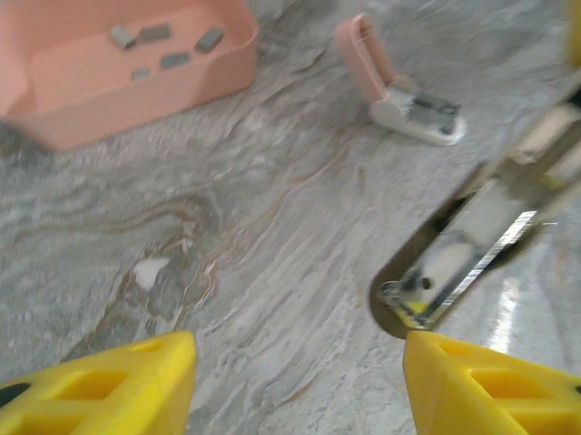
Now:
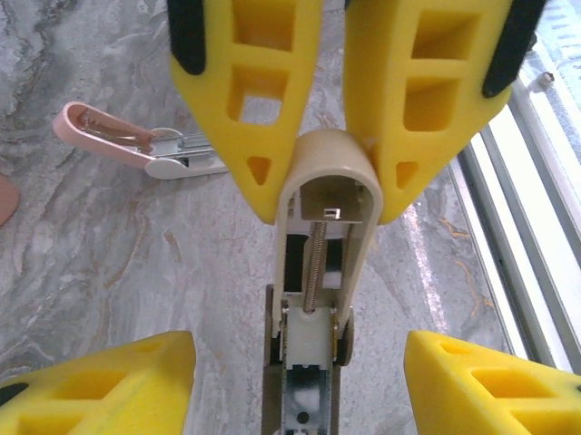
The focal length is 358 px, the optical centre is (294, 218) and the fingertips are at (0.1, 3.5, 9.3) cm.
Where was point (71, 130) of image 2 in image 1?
[350, 36]
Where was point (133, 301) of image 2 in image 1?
[306, 206]
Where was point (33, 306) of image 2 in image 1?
[224, 166]
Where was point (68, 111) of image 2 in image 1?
[360, 19]
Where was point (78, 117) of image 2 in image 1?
[364, 27]
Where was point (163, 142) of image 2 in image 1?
[401, 91]
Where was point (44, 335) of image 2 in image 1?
[222, 192]
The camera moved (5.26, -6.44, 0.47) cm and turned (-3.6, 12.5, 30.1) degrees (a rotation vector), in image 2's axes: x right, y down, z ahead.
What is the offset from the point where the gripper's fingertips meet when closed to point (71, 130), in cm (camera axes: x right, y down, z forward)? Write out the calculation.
In image 1: (350, 36)
Lens distortion: small
Without the rotation = (350, 36) rotated by (3.6, -12.5, -30.1) degrees = (165, 21)
Parallax in y = 21 - 130 = -109 px
Pixels from centre = 21 - 218 = -197 px
Depth = (focal length * move down - pixels from centre * move ahead) / parallax = (358 * (-6.44) - (-197) * 0.47) / (-109) = (-2305.52 - (-92.59)) / (-109) = -2212.93 / (-109) = 20.3 cm
Right of the camera ≈ -12.8 cm
Down from the camera ≈ -5.1 cm
From the fingertips = (right, down, depth) - fingertips = (-12.8, -5.1, 20.3) - (0.1, 3.5, 9.3) = (-12.9, -8.6, 11.0) cm
Would closing now pinch that exact spot? no
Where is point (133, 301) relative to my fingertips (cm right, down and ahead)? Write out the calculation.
In image 1: (306, 206)
Lens distortion: small
Without the rotation = (306, 206) rotated by (3.6, -12.5, -30.1) degrees = (217, 200)
Parallax in y = 200 - 301 = -101 px
Pixels from centre = 200 - 218 = -18 px
Depth = (focal length * move down - pixels from centre * move ahead) / parallax = (358 * (-6.44) - (-18) * 0.47) / (-101) = (-2305.52 - (-8.46)) / (-101) = -2297.06 / (-101) = 22.7 cm
Right of the camera ≈ -10.4 cm
Down from the camera ≈ 5.4 cm
From the fingertips = (right, down, depth) - fingertips = (-10.4, 5.4, 22.7) - (0.1, 3.5, 9.3) = (-10.5, 1.9, 13.4) cm
Would closing now pinch that exact spot? no
